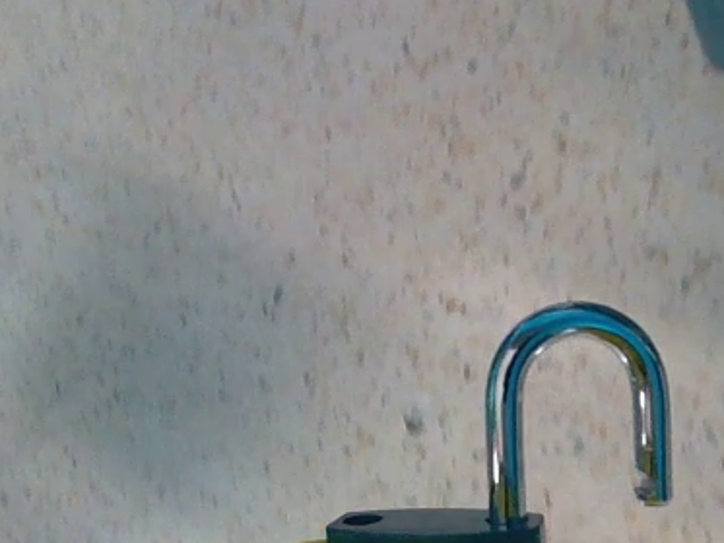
* **point (573,111)/point (521,462) farther from lens:** Point (573,111).
* **point (482,194) distance from viewpoint:** 212 mm.
* **point (688,72) depth from viewpoint:** 186 mm.
* **deeper of point (501,253) and point (175,144):** Point (175,144).
* **point (635,90) depth (from camera):** 193 mm.
* **true distance point (635,90) to point (573,111):** 17 mm.
* **straight-line distance point (175,144) to point (688,72):** 180 mm.
